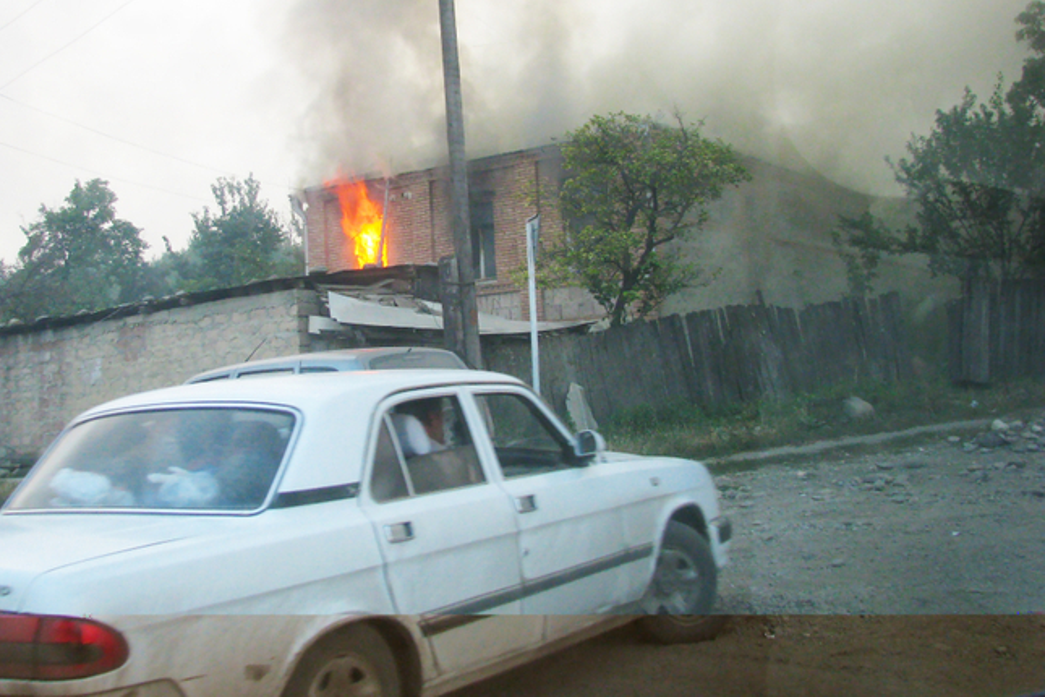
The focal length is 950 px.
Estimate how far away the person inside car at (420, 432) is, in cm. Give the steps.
Edges: (392, 422), (445, 411)
Actual span ≈ 20.3 cm
Apparent span = sqrt((445 - 392)^2 + (422 - 411)^2) = 54 px
Distance = focal length * actual span / apparent span = 950 * 20.3 / 54 = 357.1 cm
